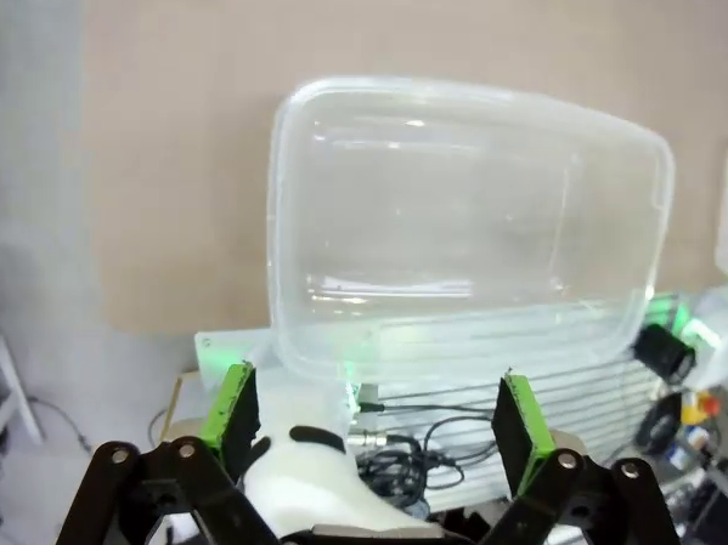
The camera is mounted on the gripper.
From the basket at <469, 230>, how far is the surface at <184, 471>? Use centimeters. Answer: 35.6 cm
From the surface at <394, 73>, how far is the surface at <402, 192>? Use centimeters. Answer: 10.4 cm
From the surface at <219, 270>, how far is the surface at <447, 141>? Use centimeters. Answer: 23.1 cm
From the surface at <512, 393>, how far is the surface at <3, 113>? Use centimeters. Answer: 153.8 cm
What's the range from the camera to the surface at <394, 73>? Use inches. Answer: 13.5 in
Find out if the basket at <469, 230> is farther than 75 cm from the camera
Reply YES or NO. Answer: NO
